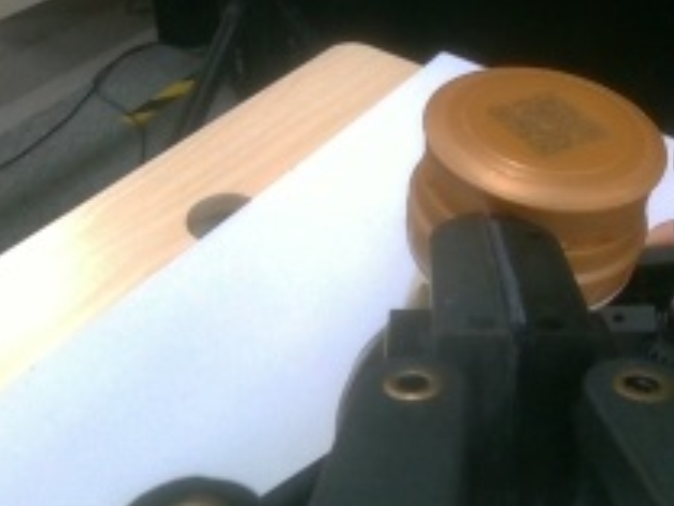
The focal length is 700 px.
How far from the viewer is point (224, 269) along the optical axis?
41.8cm

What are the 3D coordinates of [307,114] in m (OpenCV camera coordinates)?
(-0.022, -0.112, 0.564)

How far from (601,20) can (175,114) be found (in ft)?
3.618

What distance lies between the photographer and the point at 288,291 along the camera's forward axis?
0.405m

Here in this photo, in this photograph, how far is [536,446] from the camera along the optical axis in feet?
0.265

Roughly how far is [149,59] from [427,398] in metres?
1.887

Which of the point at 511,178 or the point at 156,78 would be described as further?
the point at 156,78

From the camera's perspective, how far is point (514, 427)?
0.080m

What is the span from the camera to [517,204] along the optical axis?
11.6cm

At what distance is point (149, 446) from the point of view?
338mm

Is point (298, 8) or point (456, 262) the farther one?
point (298, 8)

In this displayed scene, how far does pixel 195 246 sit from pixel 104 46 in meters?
1.611

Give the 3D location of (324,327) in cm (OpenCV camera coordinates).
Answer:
(-0.6, 4.0, 38.7)

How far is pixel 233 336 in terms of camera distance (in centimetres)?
38.3

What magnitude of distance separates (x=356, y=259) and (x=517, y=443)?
343mm

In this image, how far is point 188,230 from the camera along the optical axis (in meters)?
0.469

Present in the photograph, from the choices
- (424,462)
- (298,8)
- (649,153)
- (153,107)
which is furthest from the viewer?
(153,107)

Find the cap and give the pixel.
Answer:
(536, 172)
